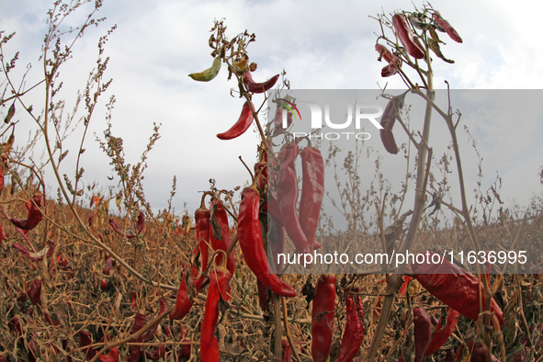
0.3 m: is the green chili pepper at (208, 72) farther than that from the camera? (Y/N)

Y

How far does the camera sit from the spot at pixel (237, 53)? Give it in m.

about 0.833 m

The spot at pixel (267, 197) from the green chili pepper at (208, 72), distance? Give it in m.

about 0.214 m

Is distance camera to the spot at pixel (259, 262) smaller than 0.4 m? (Y/N)

N

Could you work out the distance between the spot at pixel (237, 53) and the spot at pixel (259, 262)? Give it in m.

about 0.327 m

From the camera, how far is the spot at pixel (267, 197)? Give it in m.

about 0.795 m

Is the spot at pixel (448, 257) more distant from the camera than 0.5 m? (Y/N)

Y

